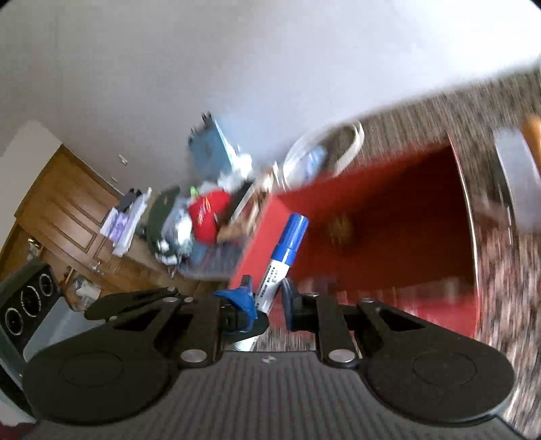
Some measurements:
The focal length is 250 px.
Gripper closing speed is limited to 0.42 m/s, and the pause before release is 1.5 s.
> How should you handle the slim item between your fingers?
Grip it gently but securely.
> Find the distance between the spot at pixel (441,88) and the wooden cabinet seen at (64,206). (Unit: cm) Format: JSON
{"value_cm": 275.8}
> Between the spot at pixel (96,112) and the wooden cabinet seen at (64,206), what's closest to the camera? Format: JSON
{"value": "spot at pixel (96,112)"}
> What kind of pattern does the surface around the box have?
It is dark brownish with repeated rows of pale, elongated marks.
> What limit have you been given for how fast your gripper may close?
0.42 m/s
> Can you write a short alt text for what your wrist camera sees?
A black robot gripper holds a slim blue and white item near an open reddish-brown box, with a cluttered pile behind it.
